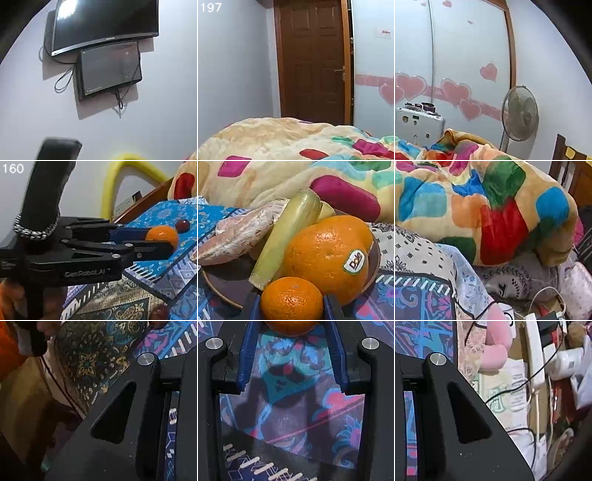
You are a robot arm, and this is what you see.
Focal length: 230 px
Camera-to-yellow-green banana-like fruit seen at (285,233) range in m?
That's 0.208 metres.
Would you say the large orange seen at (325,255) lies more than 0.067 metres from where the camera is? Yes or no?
Yes
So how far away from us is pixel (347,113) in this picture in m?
Maybe 1.713 metres.
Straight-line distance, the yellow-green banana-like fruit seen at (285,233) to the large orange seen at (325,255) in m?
Somewhere around 0.063 metres.
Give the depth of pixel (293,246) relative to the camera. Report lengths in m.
Estimated at 0.170 metres.
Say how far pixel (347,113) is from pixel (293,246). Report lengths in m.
They're about 1.991 metres apart.
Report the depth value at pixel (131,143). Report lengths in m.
1.019 metres or so.
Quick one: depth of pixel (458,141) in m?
I'd say 0.696 metres.
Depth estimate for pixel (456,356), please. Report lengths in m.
Pixel (456,356) sits about 0.143 metres away.
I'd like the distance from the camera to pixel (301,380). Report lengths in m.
It's about 0.150 metres away.
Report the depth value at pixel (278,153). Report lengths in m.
Around 0.614 metres.
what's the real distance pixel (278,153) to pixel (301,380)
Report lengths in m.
About 0.590 metres, straight-line.
